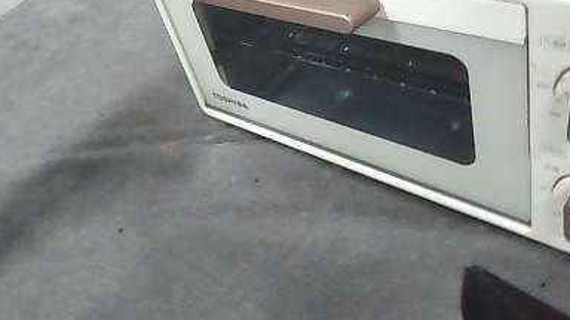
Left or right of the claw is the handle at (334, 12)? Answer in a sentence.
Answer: In this image, the handle sits on the gripper's right.
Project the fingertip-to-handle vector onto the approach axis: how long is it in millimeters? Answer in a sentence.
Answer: Counting only the direction the gripper points, the handle is ahead of the jaw tips by 268 millimeters.
